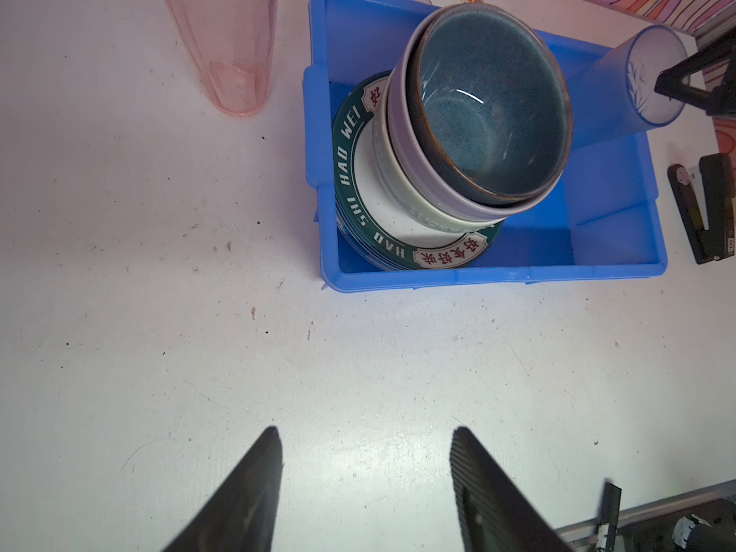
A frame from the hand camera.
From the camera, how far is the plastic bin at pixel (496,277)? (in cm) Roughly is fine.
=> About 26 cm.
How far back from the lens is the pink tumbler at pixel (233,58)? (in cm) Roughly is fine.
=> About 24 cm.
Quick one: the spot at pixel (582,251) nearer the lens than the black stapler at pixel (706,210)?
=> yep
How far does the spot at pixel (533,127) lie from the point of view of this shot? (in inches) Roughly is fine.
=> Its depth is about 11 in.
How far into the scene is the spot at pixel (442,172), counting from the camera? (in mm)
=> 213 mm.
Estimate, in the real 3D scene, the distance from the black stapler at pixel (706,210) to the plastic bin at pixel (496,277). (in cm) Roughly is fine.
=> Looks like 47 cm.
